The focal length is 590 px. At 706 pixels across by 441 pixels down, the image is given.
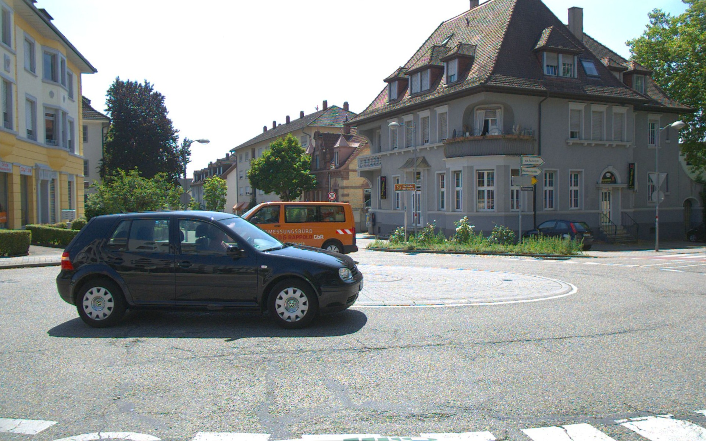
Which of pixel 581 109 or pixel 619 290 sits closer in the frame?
pixel 619 290

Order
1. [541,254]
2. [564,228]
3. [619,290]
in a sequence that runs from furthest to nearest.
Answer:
1. [564,228]
2. [541,254]
3. [619,290]

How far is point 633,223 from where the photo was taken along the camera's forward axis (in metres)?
37.4

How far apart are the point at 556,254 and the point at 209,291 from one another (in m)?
18.8

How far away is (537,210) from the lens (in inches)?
1336

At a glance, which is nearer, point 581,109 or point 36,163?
point 36,163

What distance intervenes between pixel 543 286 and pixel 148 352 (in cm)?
876

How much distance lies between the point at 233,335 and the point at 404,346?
2.11 m

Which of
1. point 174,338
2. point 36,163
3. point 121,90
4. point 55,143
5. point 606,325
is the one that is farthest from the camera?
point 121,90

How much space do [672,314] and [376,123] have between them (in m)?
35.6

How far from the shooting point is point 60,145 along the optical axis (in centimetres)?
3475

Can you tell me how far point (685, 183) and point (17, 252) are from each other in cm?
4107

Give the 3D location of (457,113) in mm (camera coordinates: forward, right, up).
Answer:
(34431, 5724, 5724)

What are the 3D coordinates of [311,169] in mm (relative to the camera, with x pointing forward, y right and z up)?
(59358, -4704, 4488)

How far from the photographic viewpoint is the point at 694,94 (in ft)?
143

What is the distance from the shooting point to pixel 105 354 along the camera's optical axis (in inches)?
250

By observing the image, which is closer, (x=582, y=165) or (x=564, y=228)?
(x=564, y=228)

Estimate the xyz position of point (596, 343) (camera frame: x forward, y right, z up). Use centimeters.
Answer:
(690, 276, -140)

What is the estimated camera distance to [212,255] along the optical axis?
8.63 meters

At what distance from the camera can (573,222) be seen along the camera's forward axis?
29.3 metres

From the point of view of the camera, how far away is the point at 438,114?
36.4m

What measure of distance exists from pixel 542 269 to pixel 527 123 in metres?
18.0

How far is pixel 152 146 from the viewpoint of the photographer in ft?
175
